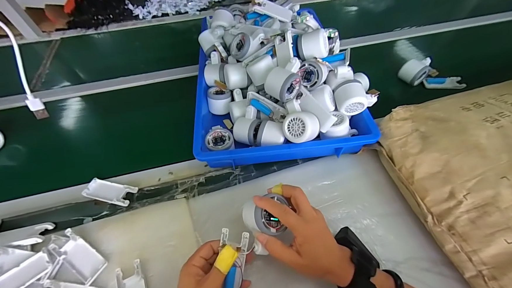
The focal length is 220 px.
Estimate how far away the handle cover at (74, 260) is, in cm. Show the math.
Endpoints: (50, 242), (91, 282)
Physical size ≈ 9.6 cm
Size in the image = √((91 - 50)² + (282 - 242)²) = 57 px
Depth = focal length × physical size / size in the image = 220 × 9.6 / 57 = 37.1 cm
